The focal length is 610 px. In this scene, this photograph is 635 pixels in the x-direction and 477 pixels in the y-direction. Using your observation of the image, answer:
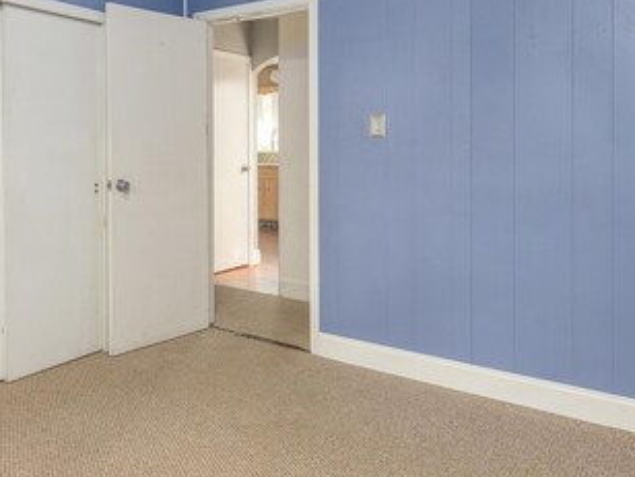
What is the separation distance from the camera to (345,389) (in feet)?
10.9

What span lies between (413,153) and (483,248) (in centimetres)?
59

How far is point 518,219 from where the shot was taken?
10.6 ft

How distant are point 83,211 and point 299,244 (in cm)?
215

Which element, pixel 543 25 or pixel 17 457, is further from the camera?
pixel 543 25

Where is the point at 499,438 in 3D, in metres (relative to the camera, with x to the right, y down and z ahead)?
(0.72, 0.82, 2.89)

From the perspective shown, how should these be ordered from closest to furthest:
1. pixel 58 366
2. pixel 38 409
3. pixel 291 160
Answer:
pixel 38 409, pixel 58 366, pixel 291 160

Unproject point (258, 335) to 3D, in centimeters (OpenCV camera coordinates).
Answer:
(-41, 62, 410)

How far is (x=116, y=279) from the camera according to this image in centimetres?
348

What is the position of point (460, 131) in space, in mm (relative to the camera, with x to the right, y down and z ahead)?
(703, -560, 3284)

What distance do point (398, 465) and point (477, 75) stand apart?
186 centimetres

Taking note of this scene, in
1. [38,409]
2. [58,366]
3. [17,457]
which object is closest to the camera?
[17,457]

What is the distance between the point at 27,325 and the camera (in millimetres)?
3095

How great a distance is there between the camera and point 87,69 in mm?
3288

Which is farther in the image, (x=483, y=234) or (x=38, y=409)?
(x=483, y=234)

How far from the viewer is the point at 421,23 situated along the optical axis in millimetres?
3298

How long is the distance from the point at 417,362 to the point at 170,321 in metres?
1.49

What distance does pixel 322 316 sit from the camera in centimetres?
378

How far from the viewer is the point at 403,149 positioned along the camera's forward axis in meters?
3.43

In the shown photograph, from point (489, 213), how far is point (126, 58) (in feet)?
7.06

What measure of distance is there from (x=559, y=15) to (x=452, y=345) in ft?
5.52

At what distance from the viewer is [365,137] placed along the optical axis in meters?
3.52

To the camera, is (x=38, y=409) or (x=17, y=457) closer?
(x=17, y=457)
